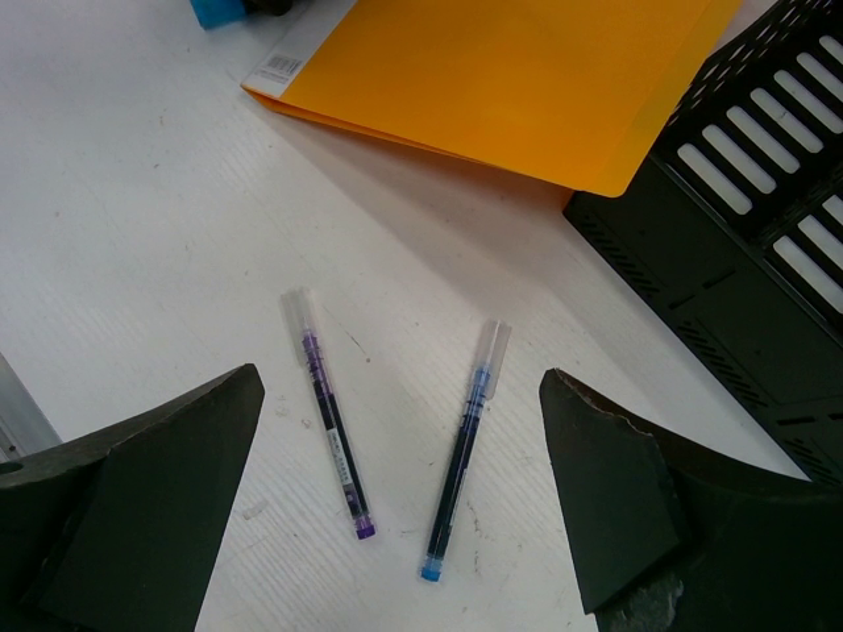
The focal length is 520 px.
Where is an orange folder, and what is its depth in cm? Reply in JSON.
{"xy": [555, 91], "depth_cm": 25.4}
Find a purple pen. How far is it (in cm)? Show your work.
Position in the image: (299, 296)
Endpoints: (296, 289), (364, 537)
Size in the image = √((364 - 296)² + (537 - 289)²) = 257 px
Actual size ≈ 14.2 cm
Depth = focal length × actual size / size in the image = 520 × 14.2 / 257 = 28.7 cm
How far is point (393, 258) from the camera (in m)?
0.310
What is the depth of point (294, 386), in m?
0.288
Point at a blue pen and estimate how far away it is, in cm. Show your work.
Position in the image: (495, 335)
Endpoints: (431, 581), (499, 321)
Size in the image = √((499 - 431)² + (581 - 321)²) = 269 px
Actual size ≈ 14.3 cm
Depth = focal length × actual size / size in the image = 520 × 14.3 / 269 = 27.6 cm
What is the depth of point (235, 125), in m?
0.331
